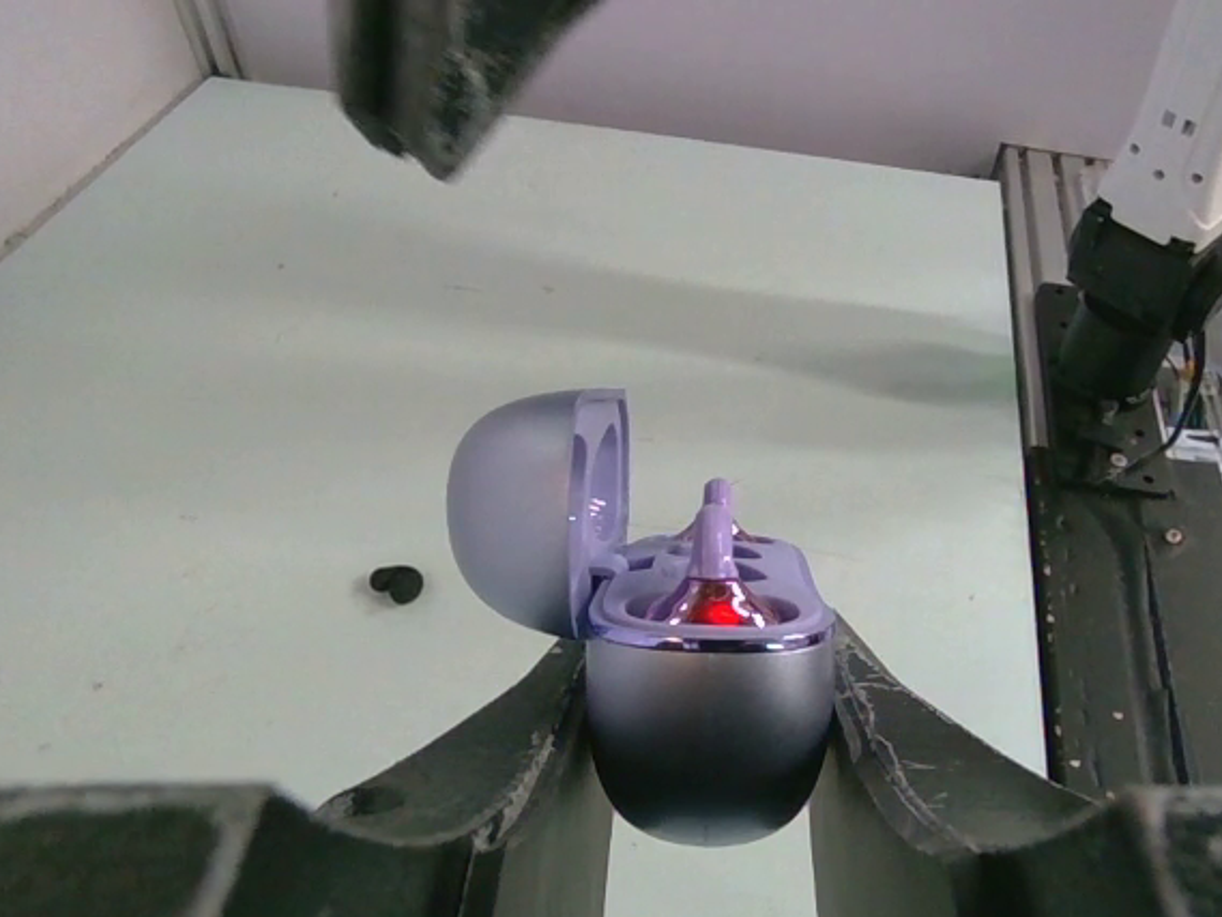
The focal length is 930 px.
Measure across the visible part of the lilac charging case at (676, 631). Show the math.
Physical span ~ 5.4 cm
Edges: (524, 400), (795, 813)
Apparent span = sqrt((795 - 524)**2 + (813 - 400)**2) = 494 px
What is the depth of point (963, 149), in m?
0.834
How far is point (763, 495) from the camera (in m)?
0.542
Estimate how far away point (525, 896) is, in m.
0.078
